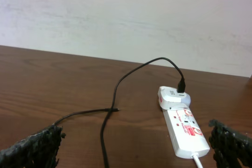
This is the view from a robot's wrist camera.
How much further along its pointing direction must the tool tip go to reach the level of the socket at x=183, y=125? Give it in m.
Roughly 0.167 m.
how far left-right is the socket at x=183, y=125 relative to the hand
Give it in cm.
I'd say 9.9 cm to the right.
